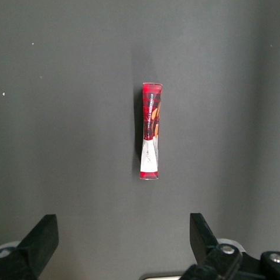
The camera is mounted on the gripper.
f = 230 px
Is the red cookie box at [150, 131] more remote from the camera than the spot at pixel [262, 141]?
nope
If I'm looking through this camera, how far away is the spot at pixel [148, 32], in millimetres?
Estimated at 565 millimetres.
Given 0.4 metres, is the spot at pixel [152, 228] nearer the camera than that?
nope
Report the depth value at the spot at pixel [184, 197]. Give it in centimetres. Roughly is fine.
62 centimetres, roughly.
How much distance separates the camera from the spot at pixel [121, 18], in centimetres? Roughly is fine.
I'd say 56 centimetres.
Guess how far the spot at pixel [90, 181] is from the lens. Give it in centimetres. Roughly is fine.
62 centimetres from the camera.
